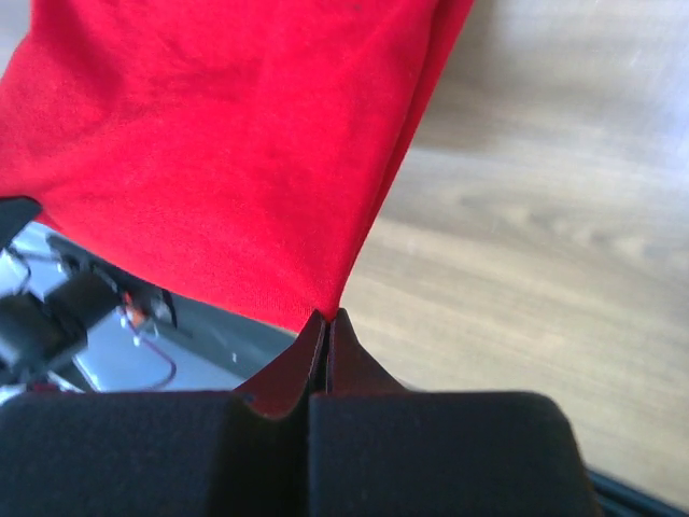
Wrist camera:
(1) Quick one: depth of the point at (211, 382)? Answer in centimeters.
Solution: 56.0
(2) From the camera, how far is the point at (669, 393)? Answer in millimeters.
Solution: 230
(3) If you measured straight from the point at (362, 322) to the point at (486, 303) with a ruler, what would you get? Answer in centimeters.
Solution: 10.4
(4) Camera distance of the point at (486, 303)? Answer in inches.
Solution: 10.0
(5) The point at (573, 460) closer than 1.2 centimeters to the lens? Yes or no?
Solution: no
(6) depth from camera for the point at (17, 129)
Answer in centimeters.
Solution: 18.8
